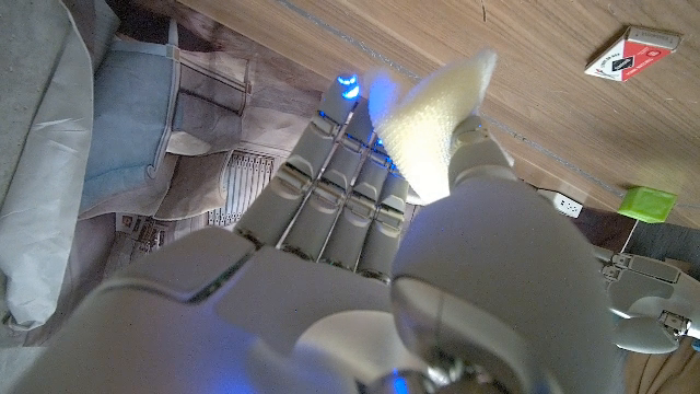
In this photo, of the matchbox near (631, 55) and the surface at (357, 24), the one closer to the camera is the matchbox near (631, 55).
From where the picture was taken, the surface at (89, 206) is about 0.562 metres away.
As the crow flies, the surface at (246, 203) to the matchbox near (631, 55) is 0.671 metres.
The photo places the surface at (186, 138) at a depth of 0.614 metres.
The surface at (213, 104) lies at a distance from the surface at (357, 24) of about 0.424 metres.
Going straight from the surface at (164, 129) to the surface at (186, 138) covers 0.046 metres.
Between the surface at (217, 76) and the surface at (89, 206), the distance is 0.406 metres.
The photo places the surface at (246, 203) at a depth of 0.623 metres.
